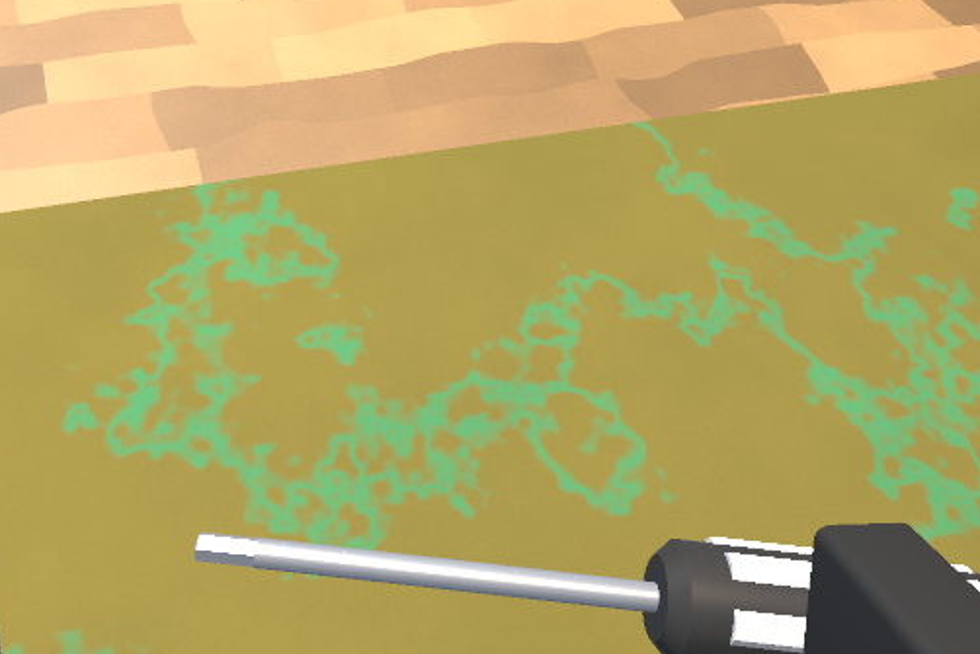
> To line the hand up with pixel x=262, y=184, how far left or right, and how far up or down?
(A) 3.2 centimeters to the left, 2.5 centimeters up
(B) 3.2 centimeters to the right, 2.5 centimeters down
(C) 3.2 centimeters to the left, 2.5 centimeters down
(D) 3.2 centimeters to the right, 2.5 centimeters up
A
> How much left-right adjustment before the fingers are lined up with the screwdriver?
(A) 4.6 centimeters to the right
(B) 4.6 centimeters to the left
A
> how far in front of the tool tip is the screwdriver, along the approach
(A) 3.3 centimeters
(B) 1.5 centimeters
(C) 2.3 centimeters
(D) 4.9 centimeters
D
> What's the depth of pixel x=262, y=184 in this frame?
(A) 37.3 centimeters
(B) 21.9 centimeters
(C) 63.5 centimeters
B
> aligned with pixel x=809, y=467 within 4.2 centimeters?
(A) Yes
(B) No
B
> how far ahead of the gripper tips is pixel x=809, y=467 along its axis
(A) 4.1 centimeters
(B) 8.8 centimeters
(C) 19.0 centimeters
B
